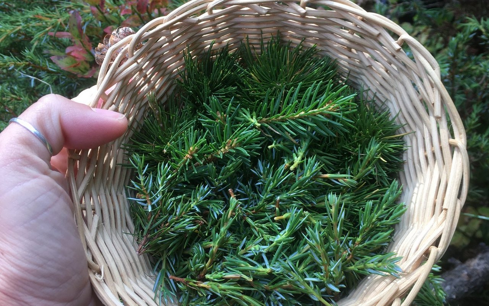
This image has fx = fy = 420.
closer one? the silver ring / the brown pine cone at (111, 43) silver ring
